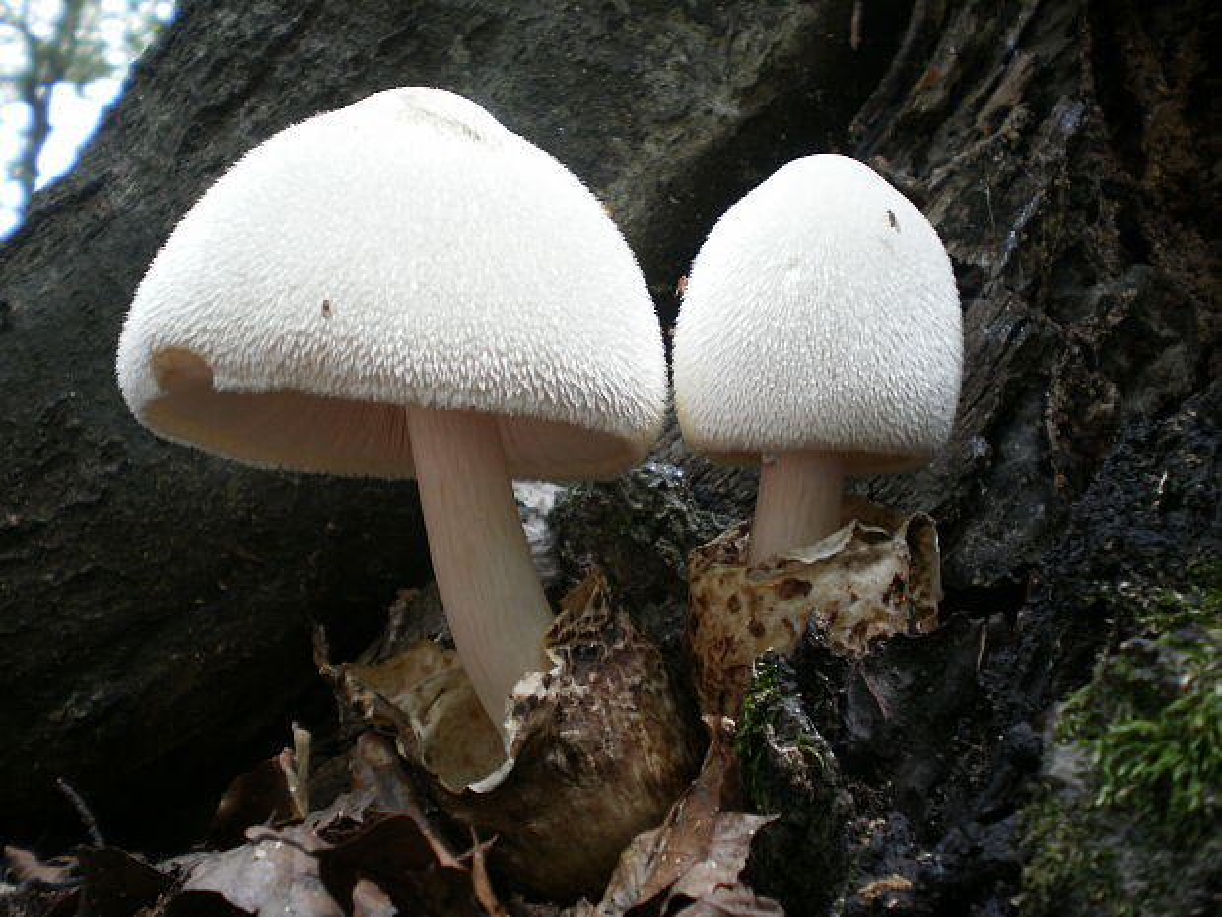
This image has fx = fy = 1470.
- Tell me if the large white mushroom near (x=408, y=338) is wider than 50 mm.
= Yes.
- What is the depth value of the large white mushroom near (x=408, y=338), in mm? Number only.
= 265
